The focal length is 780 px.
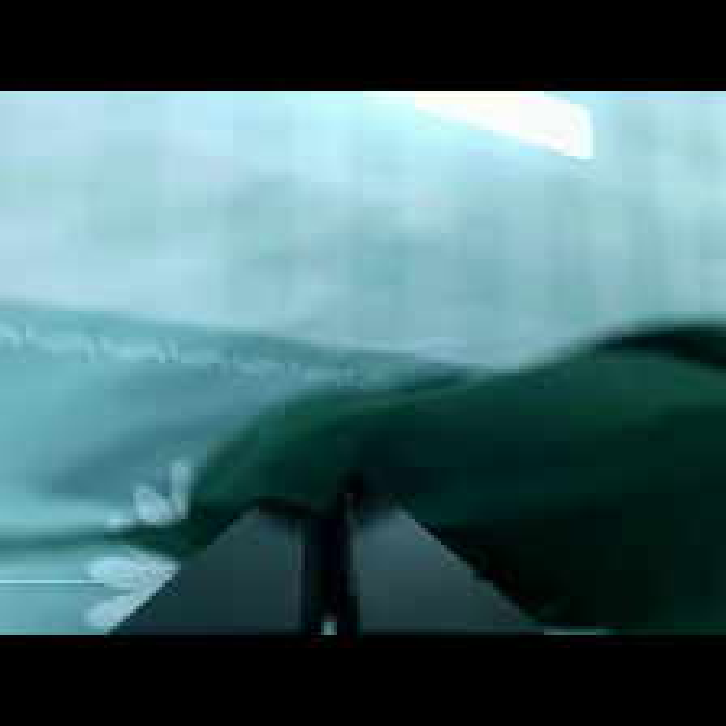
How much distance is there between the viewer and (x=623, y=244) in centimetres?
59.1

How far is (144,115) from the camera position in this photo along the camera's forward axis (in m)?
0.45

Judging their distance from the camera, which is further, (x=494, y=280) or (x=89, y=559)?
(x=494, y=280)

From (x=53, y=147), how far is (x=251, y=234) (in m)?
0.12

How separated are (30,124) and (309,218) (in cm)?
16.3

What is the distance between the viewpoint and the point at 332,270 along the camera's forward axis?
473 mm

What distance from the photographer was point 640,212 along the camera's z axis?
606mm

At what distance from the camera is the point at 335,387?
0.45m

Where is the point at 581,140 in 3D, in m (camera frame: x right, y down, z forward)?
(0.184, -0.178, 0.589)

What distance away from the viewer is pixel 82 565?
371mm

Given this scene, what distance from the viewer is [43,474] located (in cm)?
37.1

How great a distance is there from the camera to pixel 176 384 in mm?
411

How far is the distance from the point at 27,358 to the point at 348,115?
0.26 metres

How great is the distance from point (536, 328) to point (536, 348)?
0.01 meters

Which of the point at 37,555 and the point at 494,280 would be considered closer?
the point at 37,555

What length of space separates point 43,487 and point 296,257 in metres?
0.19

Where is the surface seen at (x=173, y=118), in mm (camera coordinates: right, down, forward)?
(-96, -150, 454)

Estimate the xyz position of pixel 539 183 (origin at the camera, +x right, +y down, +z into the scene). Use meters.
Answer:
(0.146, -0.140, 0.566)

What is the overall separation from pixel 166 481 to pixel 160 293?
0.10m

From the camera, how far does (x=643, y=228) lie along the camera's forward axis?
60.4cm

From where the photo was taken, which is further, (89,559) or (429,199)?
(429,199)
